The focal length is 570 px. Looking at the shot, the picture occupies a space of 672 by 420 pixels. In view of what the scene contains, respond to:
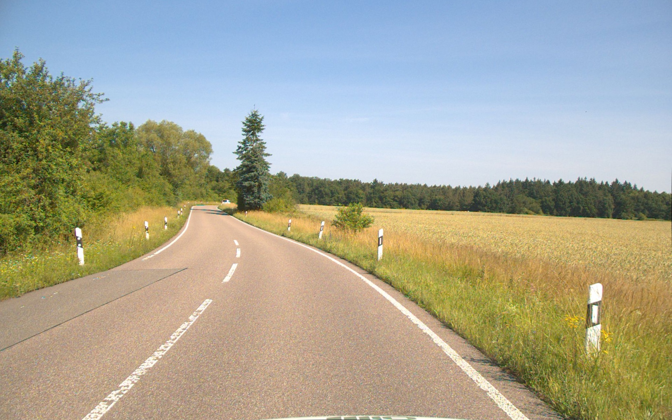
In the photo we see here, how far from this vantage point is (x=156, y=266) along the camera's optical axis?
1505 cm

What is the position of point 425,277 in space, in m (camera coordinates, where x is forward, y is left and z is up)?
(11.50, -1.70, -1.38)

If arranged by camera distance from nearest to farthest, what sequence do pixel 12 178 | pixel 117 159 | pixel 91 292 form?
pixel 91 292 → pixel 12 178 → pixel 117 159

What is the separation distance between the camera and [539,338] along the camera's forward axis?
5.40 m

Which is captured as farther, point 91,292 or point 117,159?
point 117,159

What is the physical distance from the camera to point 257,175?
254ft

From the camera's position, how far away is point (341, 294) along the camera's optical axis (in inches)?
396

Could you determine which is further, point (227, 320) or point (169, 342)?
point (227, 320)

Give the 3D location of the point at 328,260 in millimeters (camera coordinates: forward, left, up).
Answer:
(16755, 397, -1522)

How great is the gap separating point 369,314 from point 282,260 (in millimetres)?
8830

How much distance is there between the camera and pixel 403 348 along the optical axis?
20.6 feet

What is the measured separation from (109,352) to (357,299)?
4495mm

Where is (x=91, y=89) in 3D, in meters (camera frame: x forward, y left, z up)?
(19.99, 8.86, 3.97)

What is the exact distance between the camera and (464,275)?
12.9 m

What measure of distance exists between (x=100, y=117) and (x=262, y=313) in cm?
1874

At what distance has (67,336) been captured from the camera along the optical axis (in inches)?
275

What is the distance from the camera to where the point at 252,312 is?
841 cm

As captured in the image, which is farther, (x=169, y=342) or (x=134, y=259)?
(x=134, y=259)

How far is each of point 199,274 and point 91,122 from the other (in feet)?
41.3

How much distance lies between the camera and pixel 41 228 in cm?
1772

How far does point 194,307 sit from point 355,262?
7.57m

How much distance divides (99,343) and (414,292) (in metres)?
5.26

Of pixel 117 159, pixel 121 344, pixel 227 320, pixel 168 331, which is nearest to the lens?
pixel 121 344
